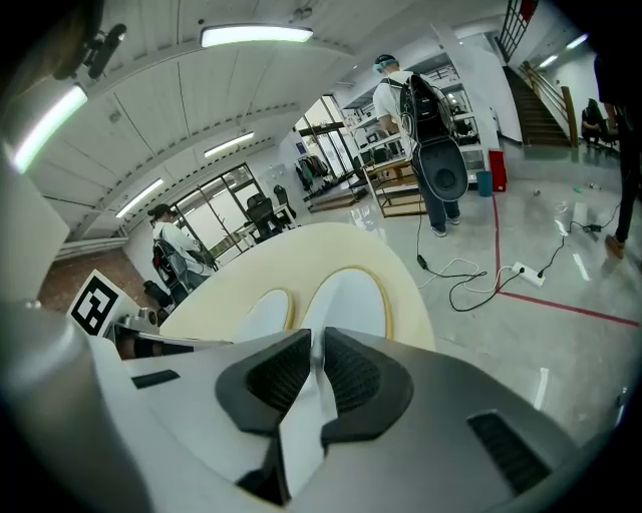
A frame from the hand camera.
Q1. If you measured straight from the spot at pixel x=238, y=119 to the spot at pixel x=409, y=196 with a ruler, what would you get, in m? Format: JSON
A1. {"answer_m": 3.624}

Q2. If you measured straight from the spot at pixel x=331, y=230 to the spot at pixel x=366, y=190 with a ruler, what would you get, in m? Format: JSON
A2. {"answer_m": 3.594}

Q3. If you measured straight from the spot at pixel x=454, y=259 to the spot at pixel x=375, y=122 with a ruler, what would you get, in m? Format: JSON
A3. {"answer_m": 2.634}

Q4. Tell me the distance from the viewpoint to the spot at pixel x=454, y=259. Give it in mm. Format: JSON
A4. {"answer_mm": 937}

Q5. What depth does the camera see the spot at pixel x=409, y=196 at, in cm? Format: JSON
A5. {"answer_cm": 196.7}

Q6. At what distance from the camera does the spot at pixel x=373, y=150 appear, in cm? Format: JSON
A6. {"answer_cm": 242.6}

